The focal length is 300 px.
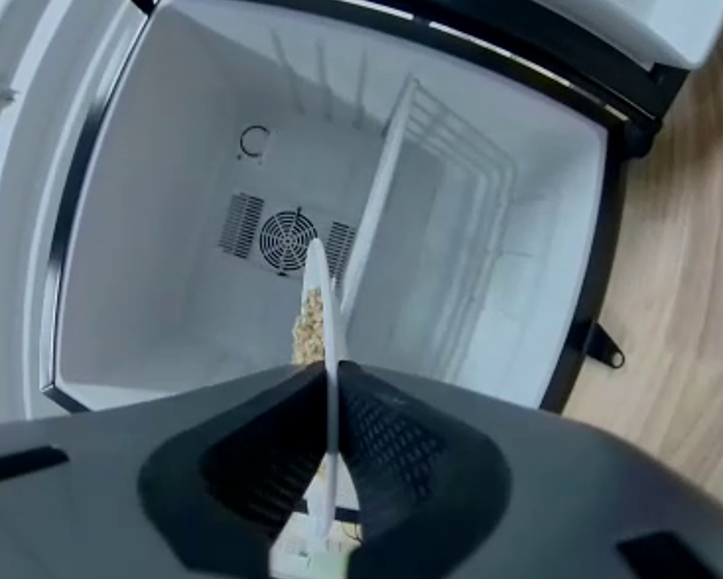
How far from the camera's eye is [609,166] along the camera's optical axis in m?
0.209

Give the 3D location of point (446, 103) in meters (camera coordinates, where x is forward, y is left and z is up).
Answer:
(0.227, -0.079, 0.162)

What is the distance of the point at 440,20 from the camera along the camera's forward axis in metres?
0.139

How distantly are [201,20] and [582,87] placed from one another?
0.321 meters

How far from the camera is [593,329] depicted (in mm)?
231

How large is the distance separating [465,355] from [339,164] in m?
0.294

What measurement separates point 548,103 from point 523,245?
0.150 metres

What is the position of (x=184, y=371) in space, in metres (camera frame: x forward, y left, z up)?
(0.321, 0.203, -0.104)

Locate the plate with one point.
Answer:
(316, 300)

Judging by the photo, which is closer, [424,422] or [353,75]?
[424,422]

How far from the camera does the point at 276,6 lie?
0.517ft

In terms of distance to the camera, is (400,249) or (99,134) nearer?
(99,134)

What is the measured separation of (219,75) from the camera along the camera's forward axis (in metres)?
0.262

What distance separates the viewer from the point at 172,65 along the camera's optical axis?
0.628 ft

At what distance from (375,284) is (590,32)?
1.189 feet

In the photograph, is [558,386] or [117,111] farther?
[558,386]

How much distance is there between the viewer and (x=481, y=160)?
1.071ft

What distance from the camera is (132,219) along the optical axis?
0.810ft
